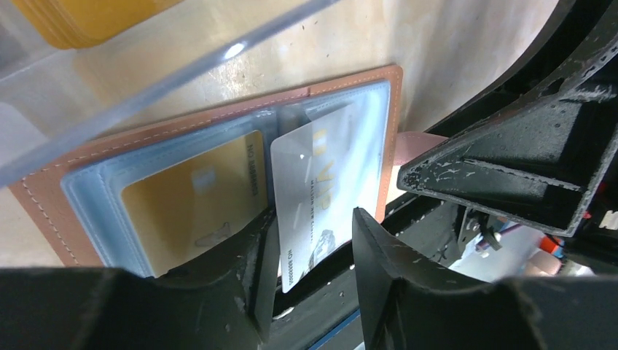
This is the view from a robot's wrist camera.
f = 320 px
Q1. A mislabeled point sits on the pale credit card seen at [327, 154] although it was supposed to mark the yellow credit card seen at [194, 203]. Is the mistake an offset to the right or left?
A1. right

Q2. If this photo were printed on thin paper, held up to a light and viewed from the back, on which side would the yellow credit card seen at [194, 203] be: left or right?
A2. right

